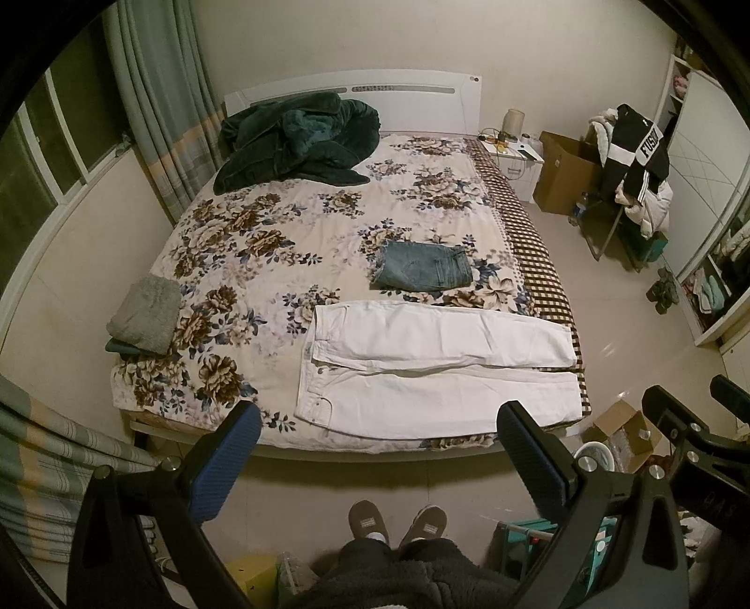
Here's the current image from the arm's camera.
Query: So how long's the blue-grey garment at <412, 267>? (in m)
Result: 0.302
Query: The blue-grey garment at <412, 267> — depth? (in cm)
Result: 90.0
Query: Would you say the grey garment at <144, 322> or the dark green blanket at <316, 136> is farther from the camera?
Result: dark green blanket
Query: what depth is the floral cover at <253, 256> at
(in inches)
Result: 38.6
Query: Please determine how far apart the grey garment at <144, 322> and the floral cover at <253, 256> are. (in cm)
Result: 47.5
